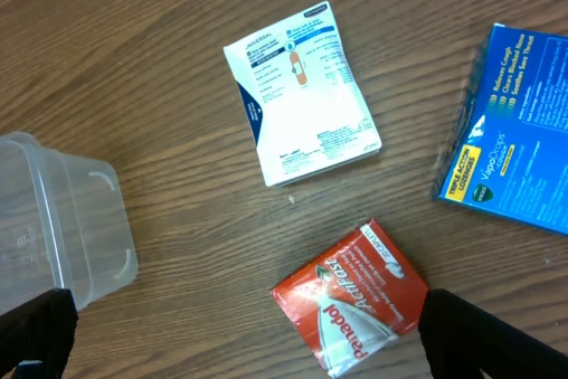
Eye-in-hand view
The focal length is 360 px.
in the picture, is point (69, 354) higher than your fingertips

no

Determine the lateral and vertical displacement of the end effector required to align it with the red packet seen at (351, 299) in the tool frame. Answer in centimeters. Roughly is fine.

7 centimeters to the right / 10 centimeters down

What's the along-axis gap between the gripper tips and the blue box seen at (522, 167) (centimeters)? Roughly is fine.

~12 centimeters

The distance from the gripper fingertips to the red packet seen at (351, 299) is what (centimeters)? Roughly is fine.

~16 centimeters

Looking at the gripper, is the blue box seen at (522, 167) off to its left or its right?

right

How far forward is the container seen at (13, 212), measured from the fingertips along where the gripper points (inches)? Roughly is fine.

~9 inches

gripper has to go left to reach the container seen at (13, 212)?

yes

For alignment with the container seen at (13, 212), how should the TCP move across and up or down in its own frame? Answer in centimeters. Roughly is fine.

23 centimeters to the left / 11 centimeters down

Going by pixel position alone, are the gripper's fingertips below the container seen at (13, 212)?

yes

